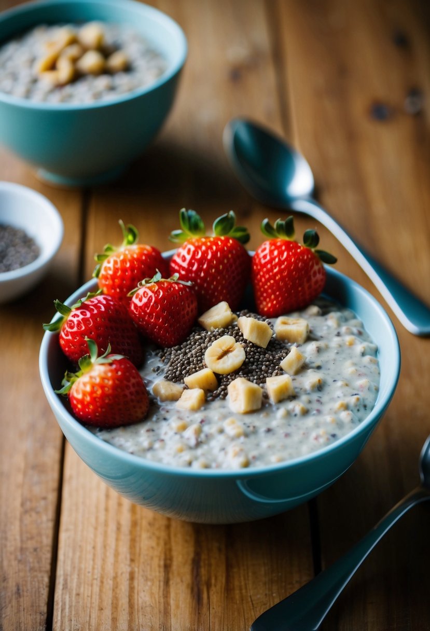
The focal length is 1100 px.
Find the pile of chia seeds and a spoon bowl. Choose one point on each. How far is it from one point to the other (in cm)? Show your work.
Pile of chia seeds: at (248, 370), depth: about 39.5 cm
Spoon bowl: at (267, 164), depth: about 56.6 cm
Offset in the image plane: about 9.8 cm
Depth offset = 56.6 - 39.5 = 17.1 cm
Distance = sqrt(offset in the image plane^2 + depth offset^2) = sqrt(9.8^2 + 17.1^2) = 19.7 cm
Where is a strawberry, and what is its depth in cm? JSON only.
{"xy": [212, 259], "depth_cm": 42.0}
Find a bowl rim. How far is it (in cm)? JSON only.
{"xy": [223, 472], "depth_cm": 35.3}
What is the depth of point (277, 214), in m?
0.554
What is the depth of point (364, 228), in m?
0.546
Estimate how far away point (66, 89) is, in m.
0.543
